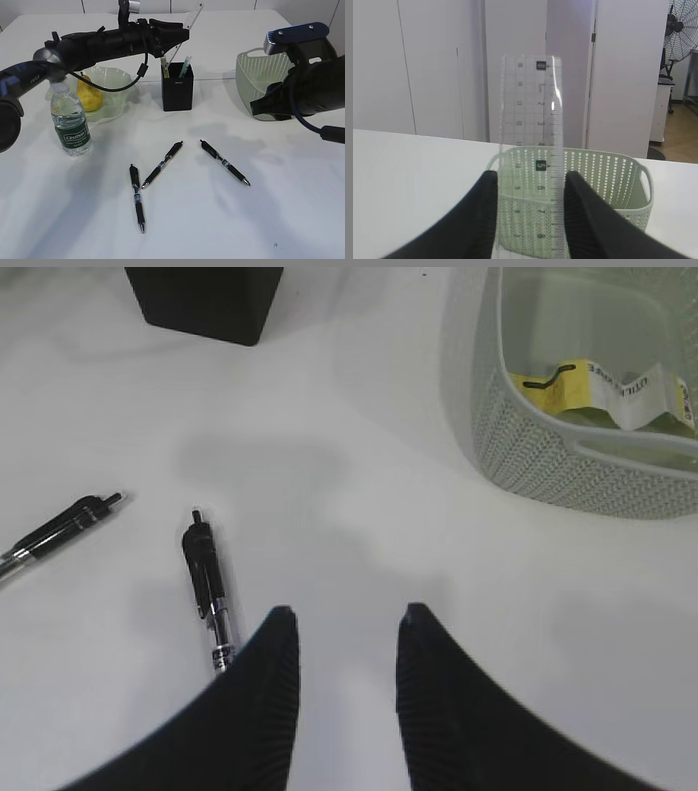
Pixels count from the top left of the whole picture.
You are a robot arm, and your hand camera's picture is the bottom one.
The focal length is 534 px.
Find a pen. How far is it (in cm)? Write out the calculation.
Position in the image: (205, 578)
Edges: (194, 594), (224, 587)
Size in the image = √((224 − 194)² + (594 − 587)²) = 31 px
Physical size ≈ 1.5 cm
Distance = focal length × physical size / size in the image = 534 × 1.5 / 31 = 25.8 cm
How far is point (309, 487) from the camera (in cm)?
30.4
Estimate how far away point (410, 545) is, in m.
0.29
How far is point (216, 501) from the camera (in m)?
0.30
